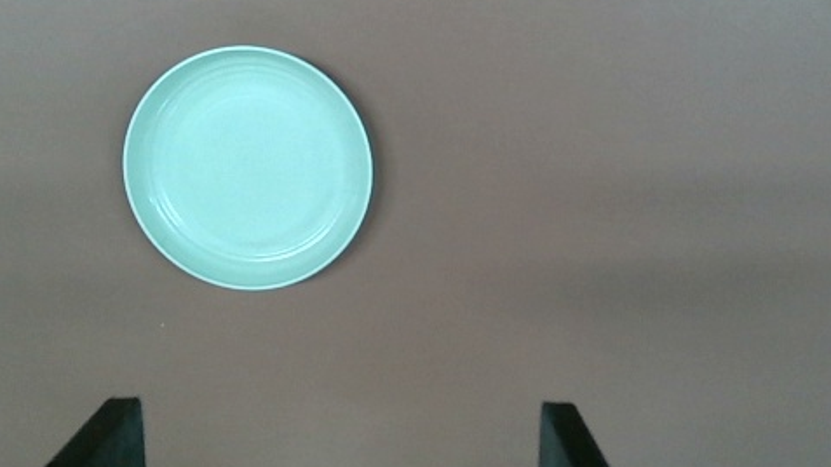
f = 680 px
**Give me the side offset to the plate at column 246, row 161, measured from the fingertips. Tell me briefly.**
Just about 0.106 m left.

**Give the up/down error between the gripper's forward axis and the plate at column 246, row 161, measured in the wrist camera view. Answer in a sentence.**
I'd say 0.023 m up.

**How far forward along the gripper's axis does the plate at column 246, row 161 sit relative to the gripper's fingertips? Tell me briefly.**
About 0.398 m along the axis.

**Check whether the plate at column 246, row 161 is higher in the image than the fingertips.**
Yes.

